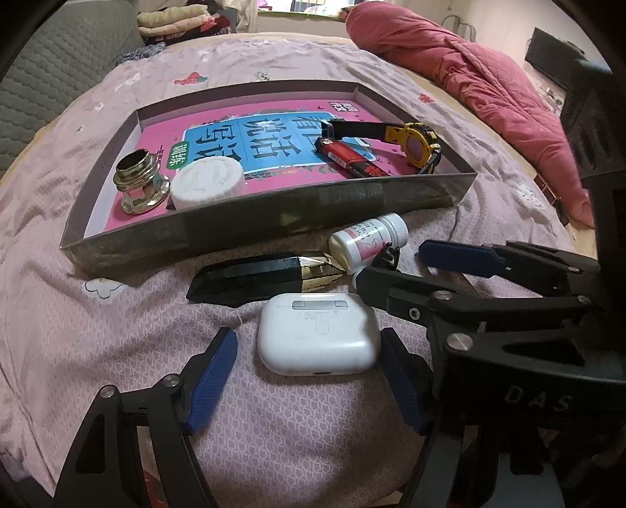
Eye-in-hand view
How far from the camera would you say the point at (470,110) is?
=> about 50.3 cm
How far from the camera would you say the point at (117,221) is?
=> about 13.1 cm
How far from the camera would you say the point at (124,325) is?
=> about 10.0 cm
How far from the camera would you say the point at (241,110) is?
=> about 23.4 cm
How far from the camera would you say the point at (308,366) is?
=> about 9.8 cm
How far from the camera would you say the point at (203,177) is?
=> about 13.4 cm
